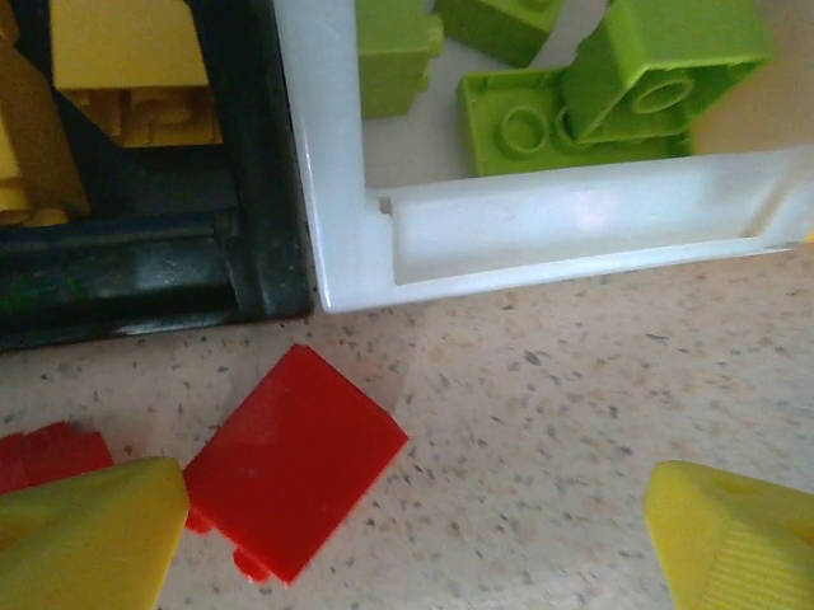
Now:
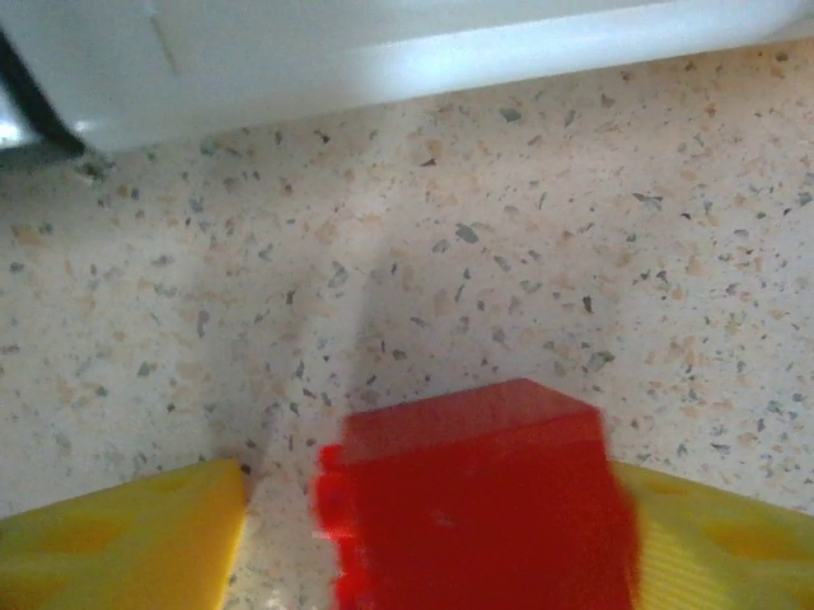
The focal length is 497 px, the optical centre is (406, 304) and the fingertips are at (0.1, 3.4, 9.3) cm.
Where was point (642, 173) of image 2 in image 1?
[653, 319]
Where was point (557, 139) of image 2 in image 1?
[596, 294]
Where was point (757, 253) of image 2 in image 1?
[734, 379]
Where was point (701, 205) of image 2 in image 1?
[693, 343]
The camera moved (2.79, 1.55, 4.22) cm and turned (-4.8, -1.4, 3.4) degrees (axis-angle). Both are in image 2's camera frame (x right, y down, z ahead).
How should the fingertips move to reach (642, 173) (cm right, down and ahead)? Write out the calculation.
Match in image 1: (653, 319)
Lens distortion: small
With the camera's turn undone = (653, 319) rotated by (4.8, 1.4, -3.4) degrees = (668, 262)
Parallax in y = 262 − 173 = 89 px
Pixels from centre = 262 − 304 = -42 px
Depth = (focal length × move down − pixels from centre × move ahead) ÷ parallax = (497 × 1.55 − (-42) × 4.22) ÷ 89 = (770.35 − (-177.24)) ÷ 89 = 947.59 ÷ 89 = 10.6 cm
Right of the camera = (x − centre x) × depth ÷ focal length = (642 − 406) × 10.6 ÷ 497 = 5.0 cm
Down from the camera = (y − centre y) × depth ÷ focal length = (173 − 304) × 10.6 ÷ 497 = -2.8 cm
From the fingertips = (right, down, depth) − fingertips = (5.0, -2.8, 10.6) − (0.1, 3.4, 9.3) = (4.9, -6.2, 1.3) cm
Between the fingers? no
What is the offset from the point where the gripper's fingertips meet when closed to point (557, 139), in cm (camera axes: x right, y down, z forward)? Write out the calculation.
Match in image 1: (596, 294)
Lens distortion: small
With the camera's turn undone = (596, 294) rotated by (4.8, 1.4, -3.4) degrees = (609, 240)
Parallax in y = 240 − 139 = 101 px
Pixels from centre = 240 − 304 = -64 px
Depth = (focal length × move down − pixels from centre × move ahead) ÷ parallax = (497 × 1.55 − (-64) × 4.22) ÷ 101 = (770.35 − (-270.08)) ÷ 101 = 1040.43 ÷ 101 = 10.3 cm
Right of the camera = (x − centre x) × depth ÷ focal length = (557 − 406) × 10.3 ÷ 497 = 3.1 cm
Down from the camera = (y − centre y) × depth ÷ focal length = (139 − 304) × 10.3 ÷ 497 = -3.4 cm
From the fingertips = (right, down, depth) − fingertips = (3.1, -3.4, 10.3) − (0.1, 3.4, 9.3) = (3.0, -6.8, 1.0) cm
Between the fingers? no
